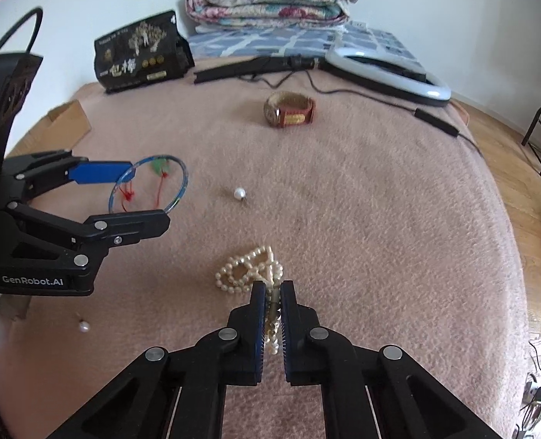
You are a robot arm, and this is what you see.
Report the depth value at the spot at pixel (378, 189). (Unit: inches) Estimated at 7.1 in.
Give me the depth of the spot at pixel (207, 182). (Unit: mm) Roughly 194 mm.
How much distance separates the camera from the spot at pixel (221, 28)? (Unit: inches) Approximately 31.6 in.
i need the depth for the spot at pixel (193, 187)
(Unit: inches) Somewhere near 7.6 in.
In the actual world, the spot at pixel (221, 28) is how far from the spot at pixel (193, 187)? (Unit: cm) About 105.1 cm.
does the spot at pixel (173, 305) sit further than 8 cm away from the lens yes
